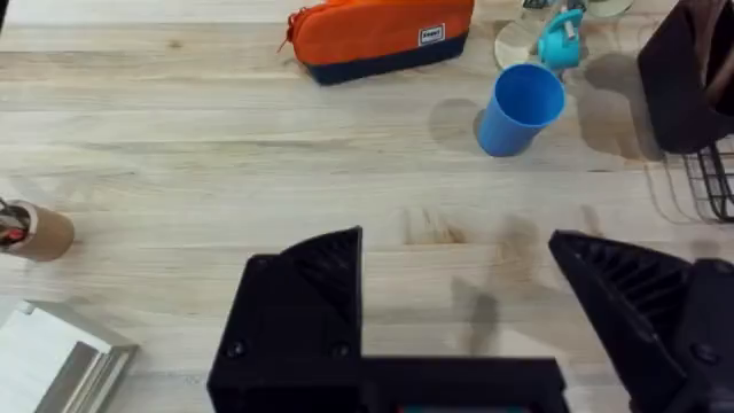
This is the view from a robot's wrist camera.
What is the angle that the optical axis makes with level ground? 72°
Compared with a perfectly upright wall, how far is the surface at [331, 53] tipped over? 25°
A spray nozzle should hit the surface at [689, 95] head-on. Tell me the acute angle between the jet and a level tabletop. 6°
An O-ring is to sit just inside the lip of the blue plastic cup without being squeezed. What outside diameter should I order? 0.071 metres
